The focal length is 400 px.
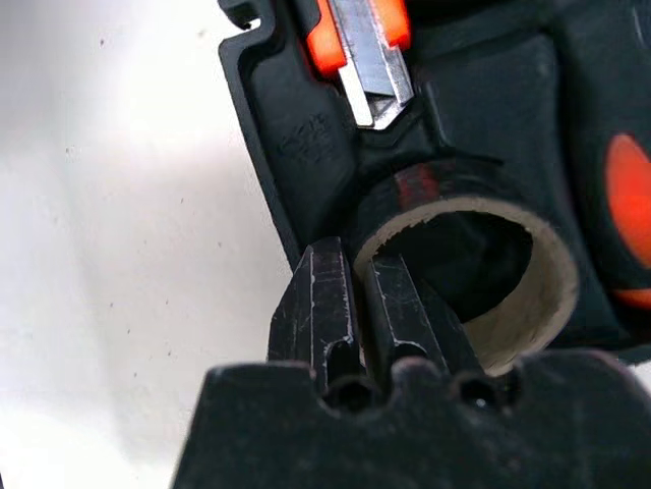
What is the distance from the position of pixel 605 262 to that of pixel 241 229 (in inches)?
3.85

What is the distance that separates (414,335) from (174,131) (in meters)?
0.102

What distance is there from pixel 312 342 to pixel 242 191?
73 millimetres

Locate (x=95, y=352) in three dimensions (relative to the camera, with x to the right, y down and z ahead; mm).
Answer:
(-74, 36, 130)

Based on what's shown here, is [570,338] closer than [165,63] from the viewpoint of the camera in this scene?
Yes

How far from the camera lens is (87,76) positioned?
0.131 m

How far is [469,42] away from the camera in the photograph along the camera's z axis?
101 millimetres

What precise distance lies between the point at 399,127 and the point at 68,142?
0.108 meters

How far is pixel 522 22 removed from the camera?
0.098 meters

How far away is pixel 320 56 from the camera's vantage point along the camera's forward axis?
98 mm

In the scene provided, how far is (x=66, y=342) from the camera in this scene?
131 mm

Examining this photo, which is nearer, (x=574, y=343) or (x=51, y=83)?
(x=574, y=343)

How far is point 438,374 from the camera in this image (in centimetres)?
6.0

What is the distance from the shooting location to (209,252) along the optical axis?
0.127 meters

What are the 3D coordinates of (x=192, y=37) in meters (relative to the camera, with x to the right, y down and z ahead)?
(-0.041, -0.066, 0.128)

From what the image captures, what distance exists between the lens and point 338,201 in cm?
10.6

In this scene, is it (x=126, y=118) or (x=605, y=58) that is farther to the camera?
(x=126, y=118)
